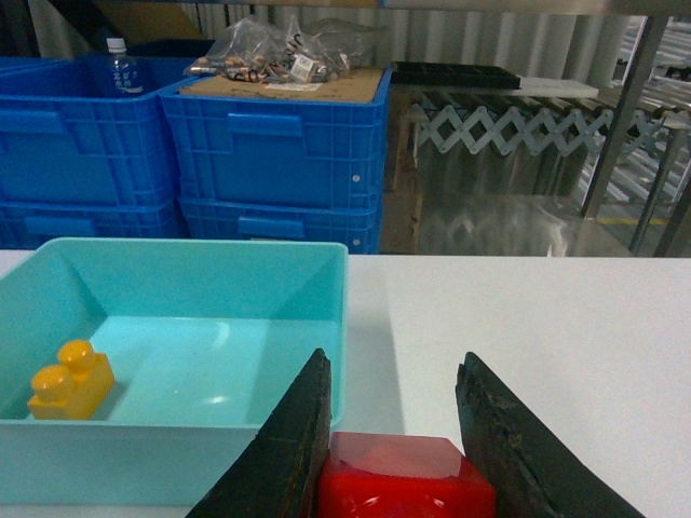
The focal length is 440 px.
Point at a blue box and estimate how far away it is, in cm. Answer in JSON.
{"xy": [207, 326], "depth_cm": 48.1}
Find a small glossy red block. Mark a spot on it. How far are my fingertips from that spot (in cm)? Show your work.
Where the fingertips would meet: pixel (388, 368), depth ≈ 10.1 cm
Small glossy red block: pixel (375, 475), depth ≈ 7.5 cm
Ahead = object depth − fingertip depth = 7.5 − 10.1 = -2.6 cm
Right of the fingertips ≈ -0.5 cm
Down from the fingertips ≈ 1.3 cm
Distance = √(ahead² + right² + down²) = √((-2.6)² + (-0.5)² + 1.3²) = 2.9 cm
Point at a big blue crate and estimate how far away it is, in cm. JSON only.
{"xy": [265, 151], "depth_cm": 62.1}
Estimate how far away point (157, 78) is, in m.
0.920
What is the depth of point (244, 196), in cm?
66.3
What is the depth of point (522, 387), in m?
0.426
